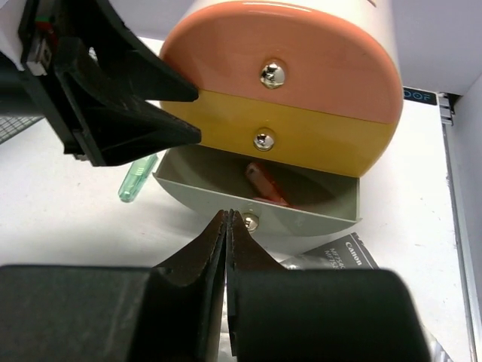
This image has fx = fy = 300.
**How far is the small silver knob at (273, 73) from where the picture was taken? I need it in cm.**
22.1

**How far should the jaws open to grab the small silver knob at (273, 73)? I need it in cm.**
1.9

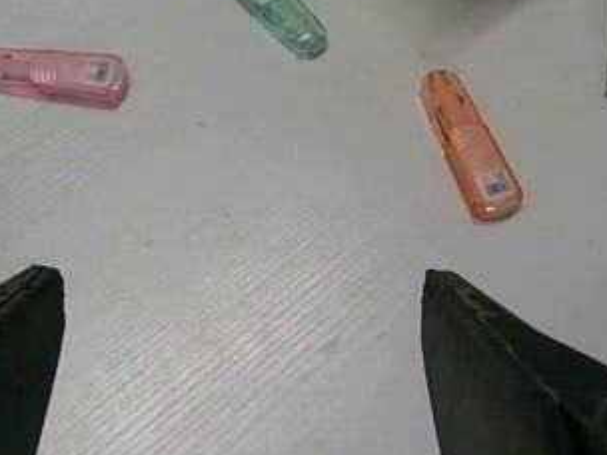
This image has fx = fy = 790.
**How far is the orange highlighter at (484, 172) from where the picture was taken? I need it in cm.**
39.0

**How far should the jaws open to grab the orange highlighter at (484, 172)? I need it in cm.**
2.5

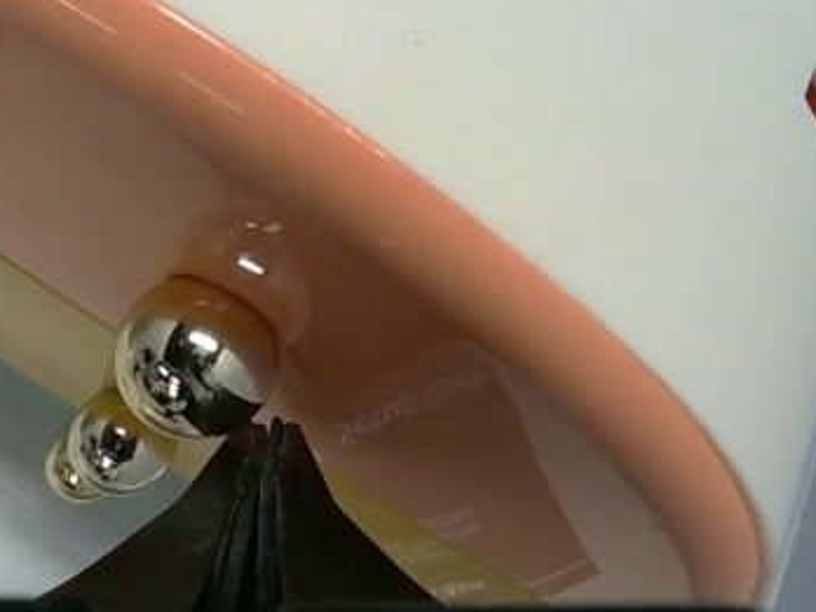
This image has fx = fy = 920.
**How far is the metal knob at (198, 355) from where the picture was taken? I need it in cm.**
11.9

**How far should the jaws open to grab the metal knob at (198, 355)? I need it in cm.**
2.1

